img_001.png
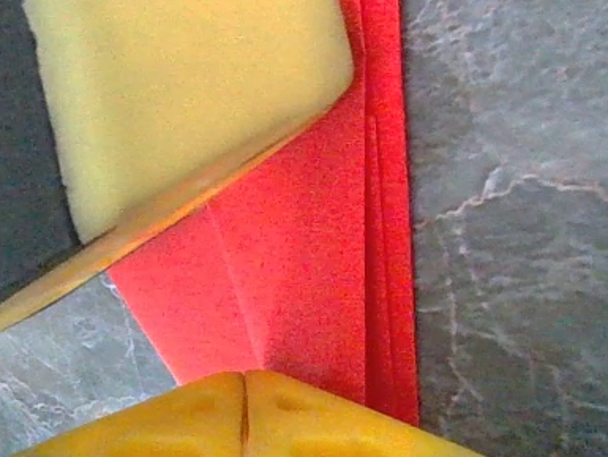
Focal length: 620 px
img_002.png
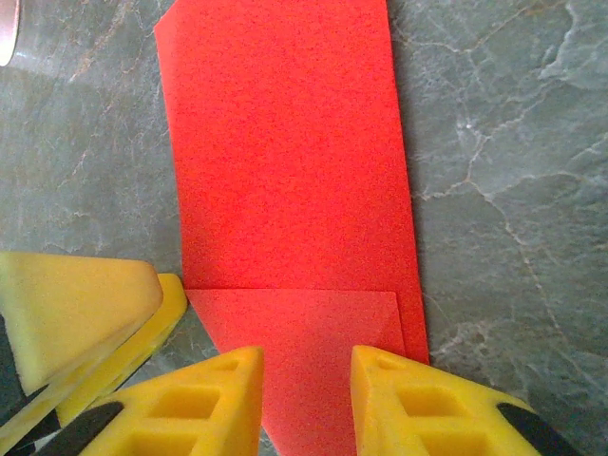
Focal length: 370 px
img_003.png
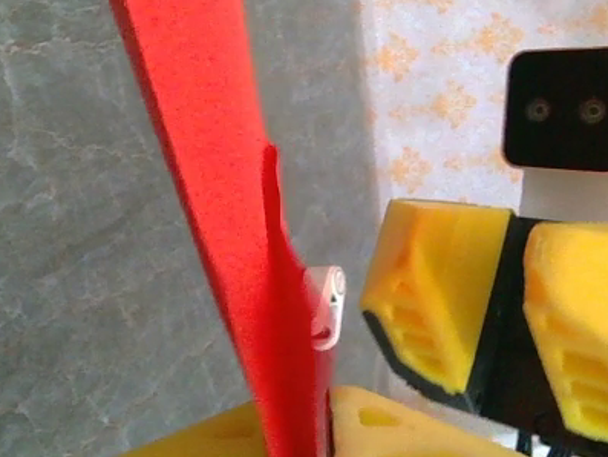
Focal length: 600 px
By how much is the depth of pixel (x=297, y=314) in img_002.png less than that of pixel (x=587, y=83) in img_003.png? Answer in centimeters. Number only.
9.2

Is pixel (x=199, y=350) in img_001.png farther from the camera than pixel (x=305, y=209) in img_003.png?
No.

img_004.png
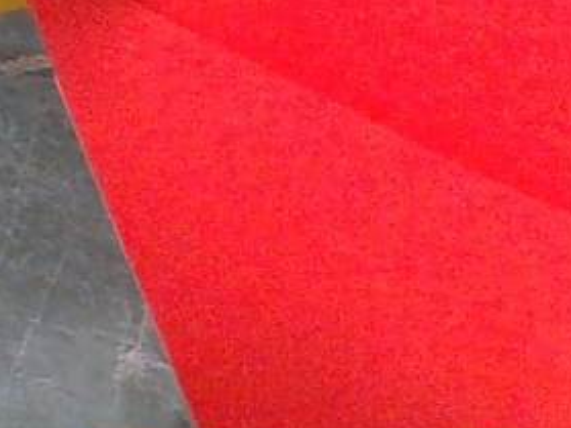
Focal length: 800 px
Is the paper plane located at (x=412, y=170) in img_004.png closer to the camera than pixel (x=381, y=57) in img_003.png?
Yes.

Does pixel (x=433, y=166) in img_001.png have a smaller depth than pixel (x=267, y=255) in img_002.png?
Yes.

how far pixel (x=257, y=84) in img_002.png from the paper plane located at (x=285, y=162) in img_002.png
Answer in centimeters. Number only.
2.7

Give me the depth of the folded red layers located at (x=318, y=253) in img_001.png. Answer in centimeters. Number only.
9.0

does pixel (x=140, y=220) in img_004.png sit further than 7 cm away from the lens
Yes.

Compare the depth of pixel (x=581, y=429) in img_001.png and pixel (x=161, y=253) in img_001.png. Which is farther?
pixel (x=161, y=253) in img_001.png

